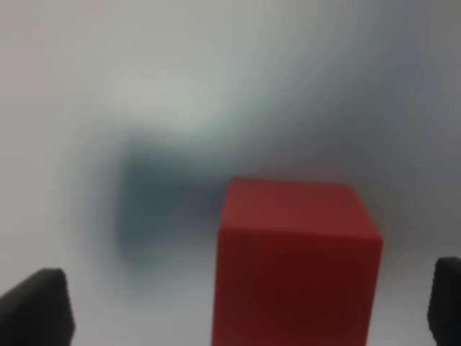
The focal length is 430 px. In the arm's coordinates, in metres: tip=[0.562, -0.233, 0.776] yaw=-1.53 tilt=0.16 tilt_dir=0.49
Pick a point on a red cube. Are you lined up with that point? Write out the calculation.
Red cube: at (300, 244)
Going straight down, the gripper lands at: (245, 287)
Gap right in the picture ≈ 0.014 m
Gap up in the picture ≈ 0.017 m
Picture right, in the arm's axes = (cos(yaw), sin(yaw)) = (cos(-1.53), sin(-1.53)) = (0.041, -0.999)
Picture up, in the arm's axes = (-sin(yaw), cos(yaw)) = (0.999, 0.041)
Move = gap right · picture right + gap up · picture up = 0.014 · (0.041, -0.999) + 0.017 · (0.999, 0.041) = (0.018, -0.013) m
Target = tip + move = (0.562, -0.233) + (0.018, -0.013) = (0.580, -0.246) m
Distance to move = √(0.018² + (-0.013)²) = 0.022 m
Lined up (within 0.02 m)? 0.022 ≥ 0.02, so no
